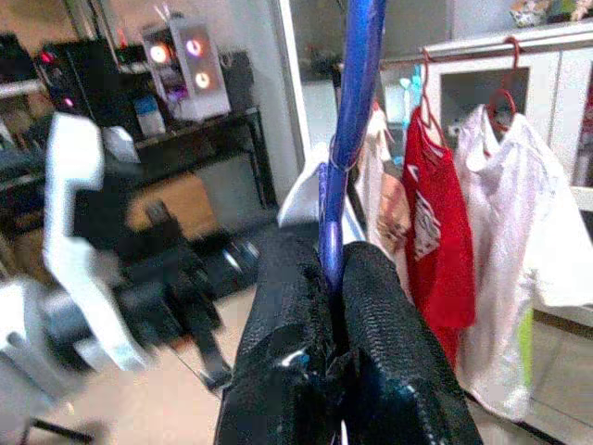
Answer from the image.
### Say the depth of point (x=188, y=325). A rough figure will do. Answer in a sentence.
The camera sees point (x=188, y=325) at a depth of 18 cm.

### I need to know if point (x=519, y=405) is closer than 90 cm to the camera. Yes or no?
Yes

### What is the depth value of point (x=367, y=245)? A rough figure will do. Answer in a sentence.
Point (x=367, y=245) is at a depth of 9 cm.

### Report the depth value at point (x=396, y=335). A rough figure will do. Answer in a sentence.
In camera coordinates, point (x=396, y=335) has a depth of 6 cm.

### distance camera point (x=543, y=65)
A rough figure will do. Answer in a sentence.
The distance between the lens and point (x=543, y=65) is 90 cm.

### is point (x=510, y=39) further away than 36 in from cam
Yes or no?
No

